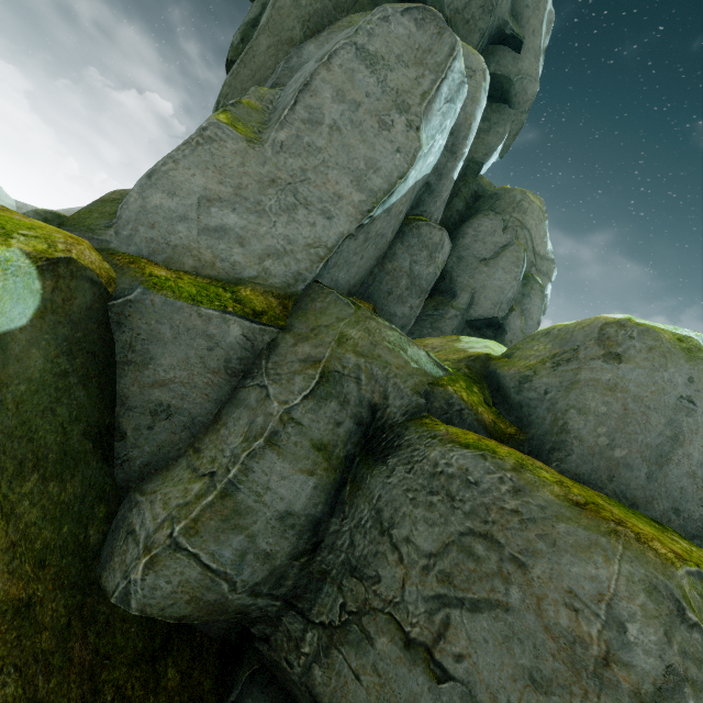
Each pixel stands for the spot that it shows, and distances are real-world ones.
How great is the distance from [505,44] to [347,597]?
16945mm

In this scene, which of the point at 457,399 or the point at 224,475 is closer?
the point at 224,475

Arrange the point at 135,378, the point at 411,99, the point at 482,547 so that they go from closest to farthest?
the point at 482,547 < the point at 135,378 < the point at 411,99

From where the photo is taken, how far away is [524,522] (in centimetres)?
349

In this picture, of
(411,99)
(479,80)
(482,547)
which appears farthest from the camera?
(479,80)

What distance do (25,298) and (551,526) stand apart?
5933 millimetres

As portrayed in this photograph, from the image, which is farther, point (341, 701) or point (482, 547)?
point (341, 701)

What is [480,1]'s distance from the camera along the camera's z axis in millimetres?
11039

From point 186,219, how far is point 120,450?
384 centimetres

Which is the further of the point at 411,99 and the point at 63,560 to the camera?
the point at 411,99

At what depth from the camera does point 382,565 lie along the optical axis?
423cm

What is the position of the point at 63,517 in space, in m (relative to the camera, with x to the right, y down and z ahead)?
(-3.27, 1.89, 3.99)

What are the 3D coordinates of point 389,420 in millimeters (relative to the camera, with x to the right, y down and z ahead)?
(551, 998, 5109)

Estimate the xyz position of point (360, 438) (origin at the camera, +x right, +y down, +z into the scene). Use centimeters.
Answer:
(14, 128, 513)

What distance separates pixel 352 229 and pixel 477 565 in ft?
18.9

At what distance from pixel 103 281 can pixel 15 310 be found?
1094 millimetres

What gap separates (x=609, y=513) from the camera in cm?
342

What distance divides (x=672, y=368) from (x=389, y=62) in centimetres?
760

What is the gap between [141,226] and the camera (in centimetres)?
581

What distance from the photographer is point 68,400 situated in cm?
423

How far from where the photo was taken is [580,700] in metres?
2.76

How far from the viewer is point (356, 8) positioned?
10258 millimetres

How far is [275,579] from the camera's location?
4223 millimetres
